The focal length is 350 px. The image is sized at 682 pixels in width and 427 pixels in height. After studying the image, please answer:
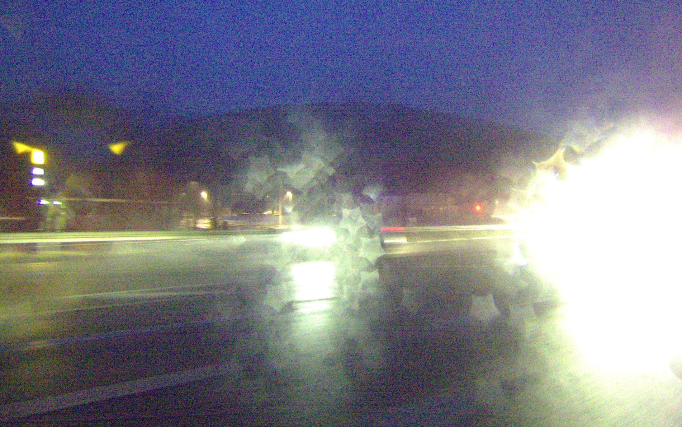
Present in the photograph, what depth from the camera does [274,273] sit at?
27.2ft

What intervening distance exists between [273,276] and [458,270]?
4.92m

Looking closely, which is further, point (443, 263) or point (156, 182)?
point (156, 182)

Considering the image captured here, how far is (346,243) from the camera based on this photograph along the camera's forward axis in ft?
40.5

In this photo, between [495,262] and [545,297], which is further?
[495,262]

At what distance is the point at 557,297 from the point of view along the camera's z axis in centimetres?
649

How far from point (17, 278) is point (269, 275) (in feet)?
17.2

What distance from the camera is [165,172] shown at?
164ft

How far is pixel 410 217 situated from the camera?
65.7ft

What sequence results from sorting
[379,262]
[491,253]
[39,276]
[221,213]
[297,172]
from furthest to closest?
1. [297,172]
2. [221,213]
3. [491,253]
4. [379,262]
5. [39,276]

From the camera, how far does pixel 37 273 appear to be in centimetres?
806

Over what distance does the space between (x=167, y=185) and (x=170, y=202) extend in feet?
7.66

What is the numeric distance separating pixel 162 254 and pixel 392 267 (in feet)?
25.7

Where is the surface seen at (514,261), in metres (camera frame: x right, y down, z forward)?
(5.45, 1.45, 11.01)

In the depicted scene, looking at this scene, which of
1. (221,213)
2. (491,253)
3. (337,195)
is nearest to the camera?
(491,253)

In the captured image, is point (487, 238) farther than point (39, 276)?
Yes

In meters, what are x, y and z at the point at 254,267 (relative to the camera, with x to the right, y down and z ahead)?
(-2.26, 1.37, 9.28)

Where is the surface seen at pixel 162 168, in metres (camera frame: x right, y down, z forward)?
(-24.55, -5.93, 48.93)

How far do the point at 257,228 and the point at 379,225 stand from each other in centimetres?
529

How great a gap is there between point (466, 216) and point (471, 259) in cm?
2126

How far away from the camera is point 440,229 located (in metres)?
23.8

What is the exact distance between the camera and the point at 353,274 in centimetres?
850

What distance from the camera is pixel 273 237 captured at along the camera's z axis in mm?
17759
